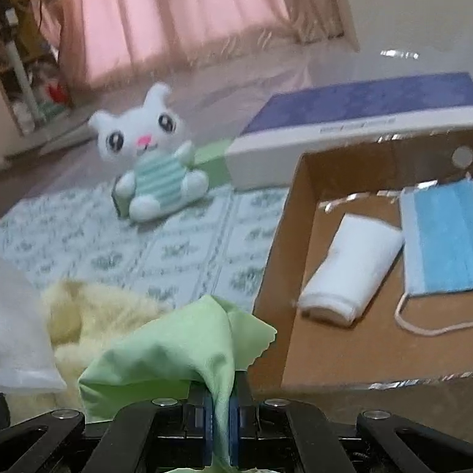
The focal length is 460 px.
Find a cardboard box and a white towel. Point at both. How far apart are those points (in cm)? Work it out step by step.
Cardboard box: pixel (322, 118), depth ≈ 58.9 cm
White towel: pixel (366, 245), depth ≈ 37.5 cm
Offset in the image plane ≈ 18.8 cm
Depth offset = 58.9 - 37.5 = 21.4 cm
Straight-line distance = √(offset in the image plane² + depth offset²) = √(18.8² + 21.4²) = 28.5 cm
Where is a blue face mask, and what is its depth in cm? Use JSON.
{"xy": [454, 248], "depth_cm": 36.5}
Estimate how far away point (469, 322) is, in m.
0.296
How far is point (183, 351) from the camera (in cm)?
12.7
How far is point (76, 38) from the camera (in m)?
2.006
